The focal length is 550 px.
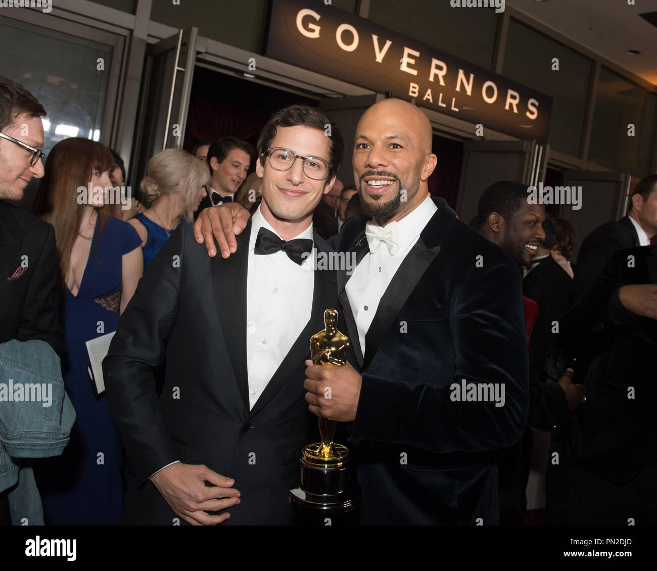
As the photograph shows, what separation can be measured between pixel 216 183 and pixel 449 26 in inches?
176

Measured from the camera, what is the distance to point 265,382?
1.56 m

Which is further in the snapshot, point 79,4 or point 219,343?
point 79,4

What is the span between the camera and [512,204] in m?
2.67

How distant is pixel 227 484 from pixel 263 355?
353 mm

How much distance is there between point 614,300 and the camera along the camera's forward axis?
1812 mm

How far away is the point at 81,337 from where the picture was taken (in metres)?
2.45

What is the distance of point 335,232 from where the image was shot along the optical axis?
2.98 metres

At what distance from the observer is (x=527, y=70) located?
790cm

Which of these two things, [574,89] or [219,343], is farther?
[574,89]

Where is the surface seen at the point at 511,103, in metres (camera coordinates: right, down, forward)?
(2.23, -2.23, 6.77)

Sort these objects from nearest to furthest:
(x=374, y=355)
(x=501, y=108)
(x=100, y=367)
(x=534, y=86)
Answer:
(x=374, y=355) → (x=100, y=367) → (x=501, y=108) → (x=534, y=86)

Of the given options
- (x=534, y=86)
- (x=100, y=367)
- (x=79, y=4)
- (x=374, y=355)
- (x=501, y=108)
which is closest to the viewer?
(x=374, y=355)

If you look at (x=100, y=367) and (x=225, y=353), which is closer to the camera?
(x=225, y=353)

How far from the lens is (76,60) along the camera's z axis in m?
4.57

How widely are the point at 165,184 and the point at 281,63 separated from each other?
9.01ft

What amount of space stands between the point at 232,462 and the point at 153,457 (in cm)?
20

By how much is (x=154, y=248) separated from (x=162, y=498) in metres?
1.92

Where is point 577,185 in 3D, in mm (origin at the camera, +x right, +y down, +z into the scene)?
(3863, -1546, 8586)

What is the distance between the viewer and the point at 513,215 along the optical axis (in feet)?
8.72

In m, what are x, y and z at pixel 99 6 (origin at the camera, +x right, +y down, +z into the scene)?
(-1.84, -2.24, 4.45)

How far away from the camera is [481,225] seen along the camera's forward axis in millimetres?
2785

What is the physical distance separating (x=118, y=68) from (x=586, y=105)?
7.21 meters
